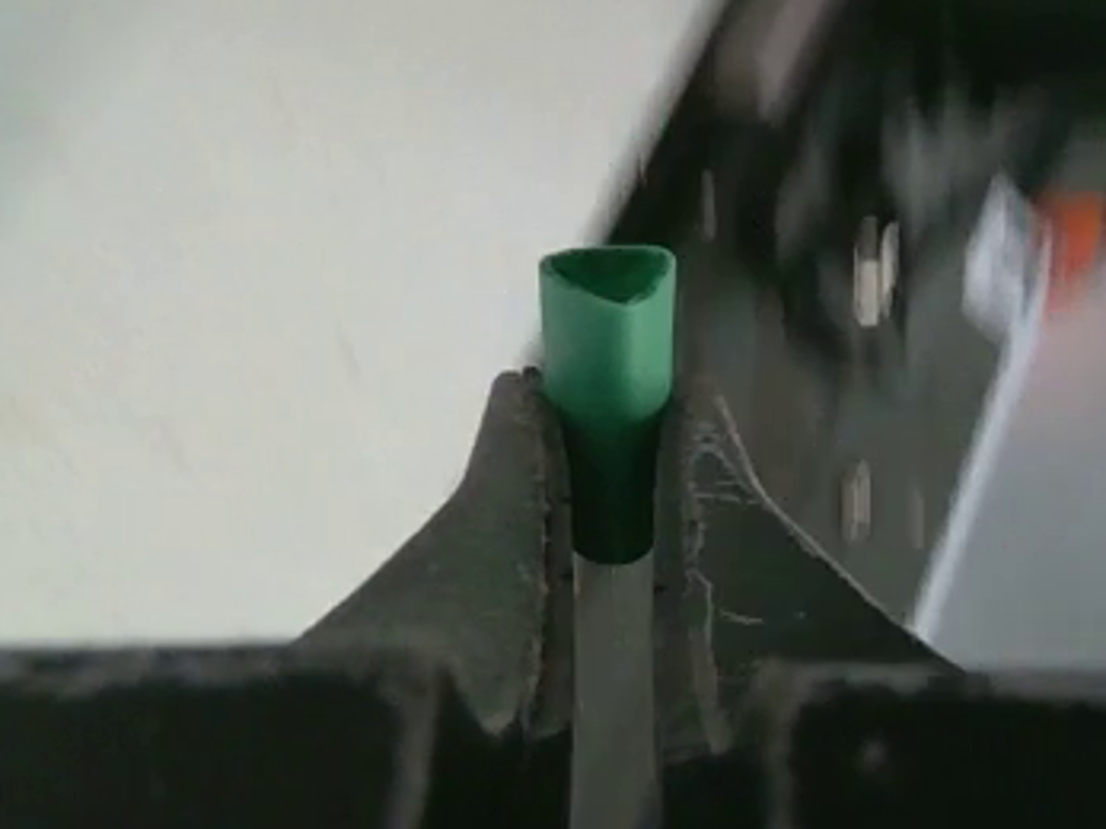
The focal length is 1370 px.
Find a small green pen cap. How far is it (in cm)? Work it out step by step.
Location: (607, 314)
Edges: (549, 404), (667, 404)
Apparent size = 667 - 549 = 118 px
Real size ≈ 1.1 cm
Distance = focal length × real size / apparent size = 1370 × 1.1 / 118 = 12.8 cm
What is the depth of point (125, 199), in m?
0.21
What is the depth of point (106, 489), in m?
0.21
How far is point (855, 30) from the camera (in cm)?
32.5
